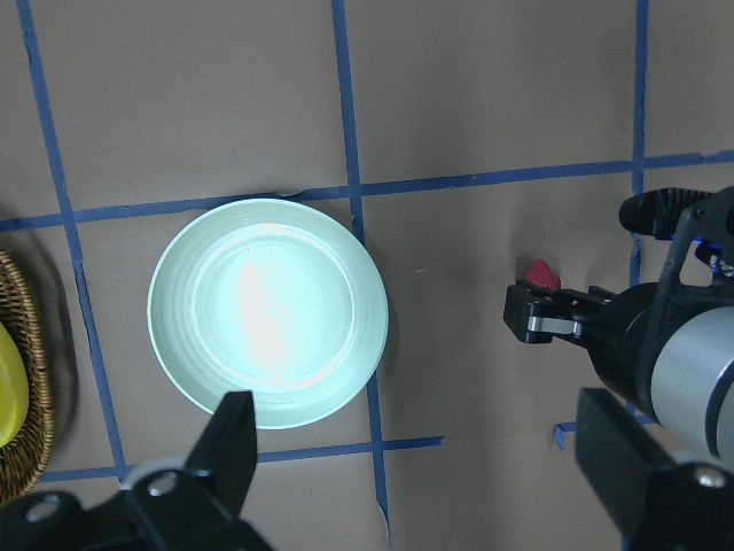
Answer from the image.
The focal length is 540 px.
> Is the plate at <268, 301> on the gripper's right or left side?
left
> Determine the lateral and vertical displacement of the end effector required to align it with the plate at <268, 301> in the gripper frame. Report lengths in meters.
left by 0.111; down by 0.047
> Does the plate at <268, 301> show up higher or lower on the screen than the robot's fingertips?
higher
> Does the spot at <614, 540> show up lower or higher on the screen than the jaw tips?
lower
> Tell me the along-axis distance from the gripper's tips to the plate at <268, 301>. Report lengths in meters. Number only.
0.296
